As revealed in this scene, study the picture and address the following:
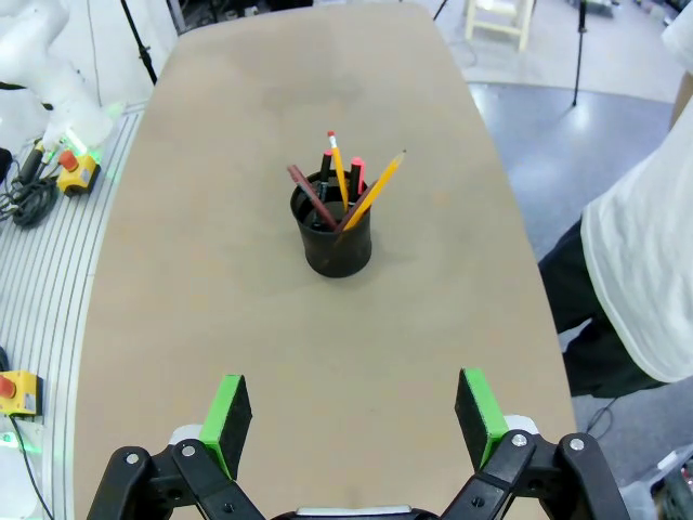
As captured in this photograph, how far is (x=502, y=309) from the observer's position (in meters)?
0.436

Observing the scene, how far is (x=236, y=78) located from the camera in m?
0.668

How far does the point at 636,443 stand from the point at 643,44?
11.316ft

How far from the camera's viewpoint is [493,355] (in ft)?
1.352

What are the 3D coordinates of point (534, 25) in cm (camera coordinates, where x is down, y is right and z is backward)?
(-192.5, 147.5, -243.0)

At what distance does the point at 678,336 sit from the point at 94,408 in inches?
31.05

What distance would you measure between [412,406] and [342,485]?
0.362 ft

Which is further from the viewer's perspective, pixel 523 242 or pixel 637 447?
pixel 637 447

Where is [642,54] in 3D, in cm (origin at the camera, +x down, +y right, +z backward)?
(-187.6, 257.5, -234.4)

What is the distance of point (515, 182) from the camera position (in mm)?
1721

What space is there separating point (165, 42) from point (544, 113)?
2.139 m

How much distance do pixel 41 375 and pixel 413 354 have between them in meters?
0.662

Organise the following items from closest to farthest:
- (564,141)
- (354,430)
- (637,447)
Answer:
(354,430), (637,447), (564,141)

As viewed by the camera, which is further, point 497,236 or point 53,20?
point 53,20

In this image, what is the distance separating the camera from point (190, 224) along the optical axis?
0.517m

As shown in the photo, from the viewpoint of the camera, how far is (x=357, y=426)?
15.27 inches

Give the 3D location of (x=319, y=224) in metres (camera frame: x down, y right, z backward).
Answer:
(-0.051, -0.030, -0.442)

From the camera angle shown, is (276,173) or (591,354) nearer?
(276,173)

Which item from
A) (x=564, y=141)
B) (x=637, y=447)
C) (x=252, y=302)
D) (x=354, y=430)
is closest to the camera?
(x=354, y=430)

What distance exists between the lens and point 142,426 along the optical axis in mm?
394

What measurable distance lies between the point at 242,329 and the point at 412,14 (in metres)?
0.771

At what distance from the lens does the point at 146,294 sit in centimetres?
47.2

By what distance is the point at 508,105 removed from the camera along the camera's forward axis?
1976 mm
